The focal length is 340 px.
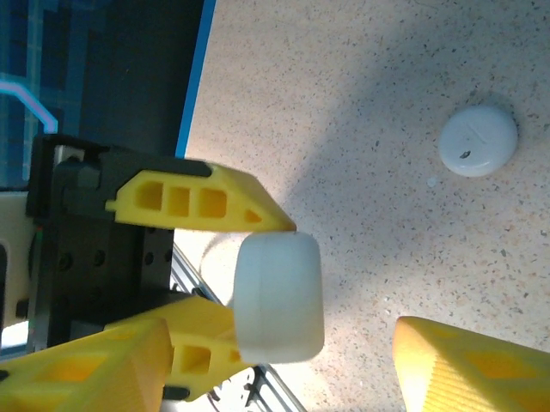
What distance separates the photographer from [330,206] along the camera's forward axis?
351 mm

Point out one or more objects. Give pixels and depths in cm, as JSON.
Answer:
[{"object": "case", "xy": [279, 296], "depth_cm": 10.6}, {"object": "flat white disc", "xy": [478, 140], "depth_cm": 22.5}]

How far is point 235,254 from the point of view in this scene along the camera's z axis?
0.49 meters

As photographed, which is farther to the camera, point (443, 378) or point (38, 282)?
point (38, 282)

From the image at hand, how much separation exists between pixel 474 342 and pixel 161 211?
10.3 cm

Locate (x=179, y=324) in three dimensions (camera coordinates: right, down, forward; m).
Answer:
(-0.037, 0.044, 0.128)

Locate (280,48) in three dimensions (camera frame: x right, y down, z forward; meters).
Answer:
(0.005, -0.201, 0.418)

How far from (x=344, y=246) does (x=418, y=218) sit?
0.272 ft

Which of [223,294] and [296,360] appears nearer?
[296,360]

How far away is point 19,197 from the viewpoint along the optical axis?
0.13m

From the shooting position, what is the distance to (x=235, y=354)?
0.386ft

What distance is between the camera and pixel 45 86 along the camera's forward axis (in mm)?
520

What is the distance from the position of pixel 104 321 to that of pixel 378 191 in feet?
0.81

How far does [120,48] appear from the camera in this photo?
21.93 inches

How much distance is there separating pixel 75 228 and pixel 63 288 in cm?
2.3

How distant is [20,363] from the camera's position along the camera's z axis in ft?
0.22

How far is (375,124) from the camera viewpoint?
31.1 centimetres
